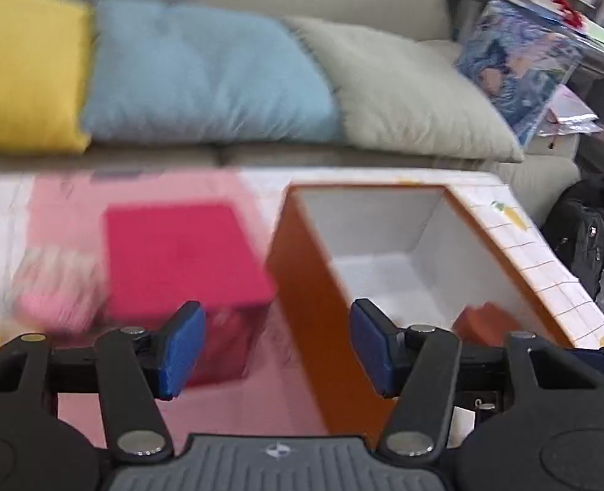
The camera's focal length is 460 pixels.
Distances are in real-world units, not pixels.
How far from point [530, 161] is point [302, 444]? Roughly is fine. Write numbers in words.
Forty-five inches
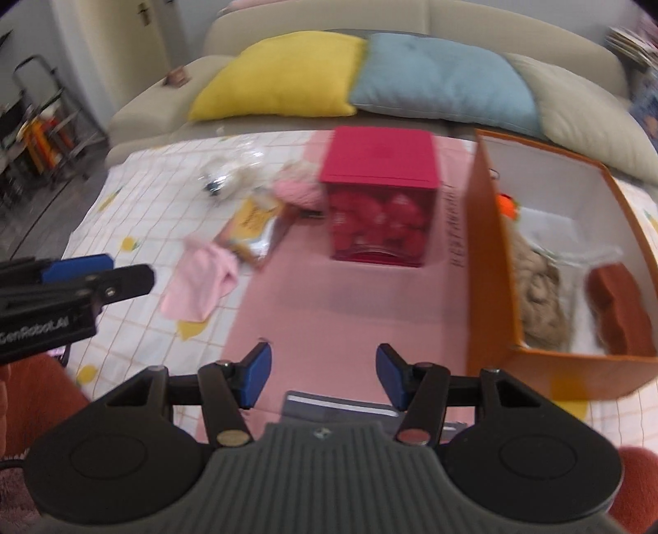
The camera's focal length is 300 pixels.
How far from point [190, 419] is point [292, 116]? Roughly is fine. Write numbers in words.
Twenty-five inches
